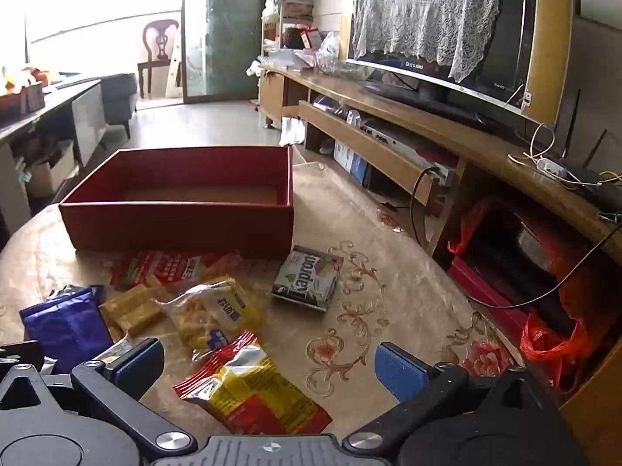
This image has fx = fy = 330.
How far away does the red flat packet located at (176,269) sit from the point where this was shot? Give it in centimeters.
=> Close to 33.7 cm.
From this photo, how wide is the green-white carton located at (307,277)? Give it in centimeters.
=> Around 6.0 cm, I'd say.
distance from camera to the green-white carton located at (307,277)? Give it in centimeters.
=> I'd say 32.3 cm.
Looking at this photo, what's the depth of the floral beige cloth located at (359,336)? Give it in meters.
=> It's about 0.288 m away.
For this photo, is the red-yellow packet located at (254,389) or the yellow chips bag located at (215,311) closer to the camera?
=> I'd say the red-yellow packet.
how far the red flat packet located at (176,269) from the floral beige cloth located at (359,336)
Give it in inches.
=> Looks like 7.8 in.
